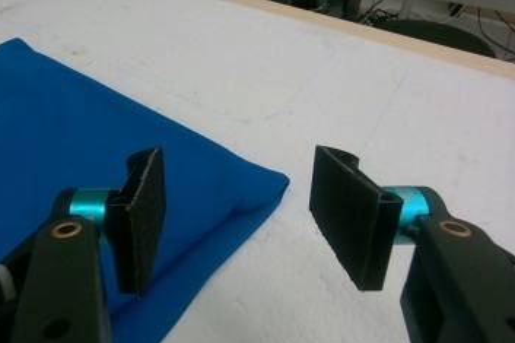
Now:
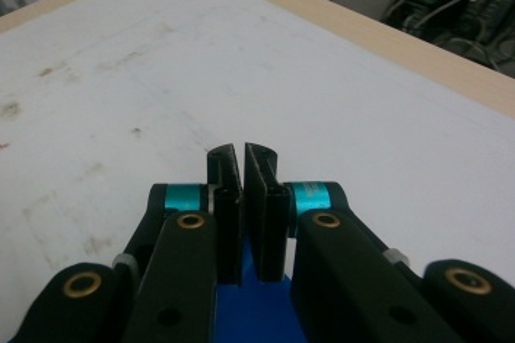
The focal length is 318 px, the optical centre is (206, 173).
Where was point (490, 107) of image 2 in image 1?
[274, 13]
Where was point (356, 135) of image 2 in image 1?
[187, 33]
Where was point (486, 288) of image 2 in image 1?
on the gripper
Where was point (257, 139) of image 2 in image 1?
[113, 42]
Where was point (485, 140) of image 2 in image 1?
[270, 27]
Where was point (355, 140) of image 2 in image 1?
[186, 35]
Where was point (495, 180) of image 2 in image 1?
[274, 43]
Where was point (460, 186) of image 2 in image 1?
[253, 47]
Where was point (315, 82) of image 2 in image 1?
[159, 11]
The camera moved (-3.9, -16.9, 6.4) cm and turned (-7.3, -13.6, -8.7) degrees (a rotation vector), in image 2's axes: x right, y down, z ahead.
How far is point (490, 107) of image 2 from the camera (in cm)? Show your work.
In image 1: (274, 13)
Lens distortion: small
With the camera's turn undone = (274, 13) rotated by (7.3, 13.6, 8.7) degrees = (401, -40)
Disparity in y = -40 - 107 = -147 px
Pixels from centre = -40 - 173 = -213 px
Depth = (focal length * move down - pixels from centre * move ahead) / disparity = (318 * (-16.9) - (-213) * 6.4) / (-147) = (-5374.2 - (-1363.2)) / (-147) = -4011 / (-147) = 27.3 cm
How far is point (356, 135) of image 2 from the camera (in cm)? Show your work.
In image 1: (187, 33)
Lens distortion: small
With the camera's turn undone = (187, 33) rotated by (7.3, 13.6, 8.7) degrees = (291, -18)
Disparity in y = -18 - 135 = -153 px
Pixels from centre = -18 - 173 = -191 px
Depth = (focal length * move down - pixels from centre * move ahead) / disparity = (318 * (-16.9) - (-191) * 6.4) / (-153) = (-5374.2 - (-1222.4)) / (-153) = -4151.8 / (-153) = 27.1 cm
